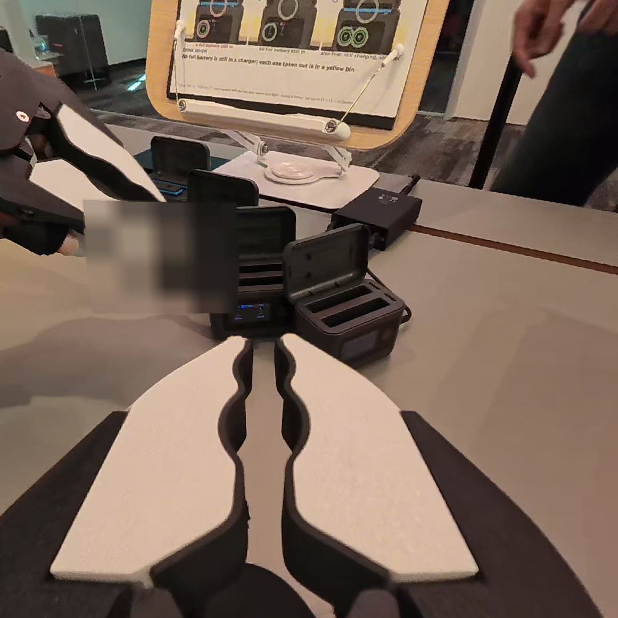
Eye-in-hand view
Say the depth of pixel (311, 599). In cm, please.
roughly 19.6 cm
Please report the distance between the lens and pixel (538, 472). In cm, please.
roughly 27.3 cm
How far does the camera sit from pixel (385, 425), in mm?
roughly 91 mm
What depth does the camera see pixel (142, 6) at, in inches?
roughly 198.0 in
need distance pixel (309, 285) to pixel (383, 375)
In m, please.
roughly 0.090 m
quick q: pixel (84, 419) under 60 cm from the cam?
yes
